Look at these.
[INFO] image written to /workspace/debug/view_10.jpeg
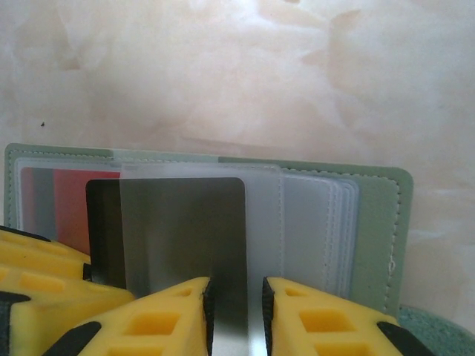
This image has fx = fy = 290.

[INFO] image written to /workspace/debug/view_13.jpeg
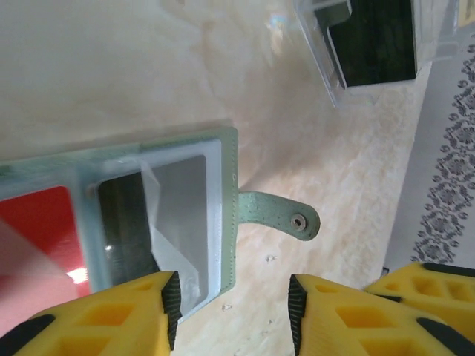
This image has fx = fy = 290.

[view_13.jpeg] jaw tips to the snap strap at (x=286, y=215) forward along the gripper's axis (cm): 7
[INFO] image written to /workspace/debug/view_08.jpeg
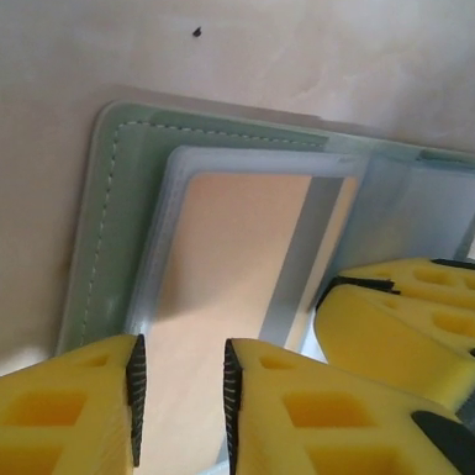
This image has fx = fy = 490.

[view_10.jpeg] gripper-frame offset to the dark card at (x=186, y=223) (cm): left: 2, up: 2, forward: 1
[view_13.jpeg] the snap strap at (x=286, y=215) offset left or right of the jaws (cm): right: 3
